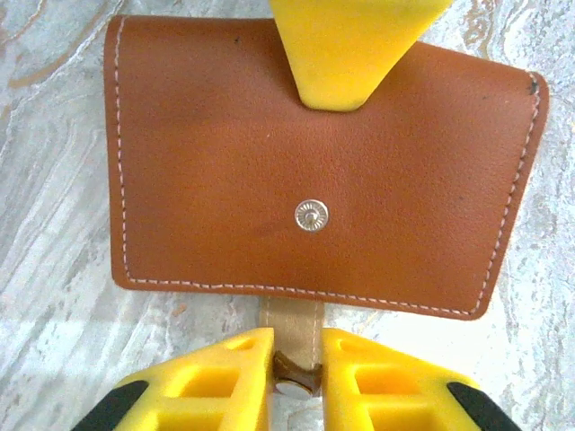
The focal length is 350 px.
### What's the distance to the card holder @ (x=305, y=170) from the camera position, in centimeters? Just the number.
8.9

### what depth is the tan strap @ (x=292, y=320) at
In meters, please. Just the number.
0.104

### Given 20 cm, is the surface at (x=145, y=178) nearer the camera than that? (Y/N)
Y

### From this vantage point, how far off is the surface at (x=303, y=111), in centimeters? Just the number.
8.6

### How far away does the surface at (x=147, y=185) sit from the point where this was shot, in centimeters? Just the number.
8.9

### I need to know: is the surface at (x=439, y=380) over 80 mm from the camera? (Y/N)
N

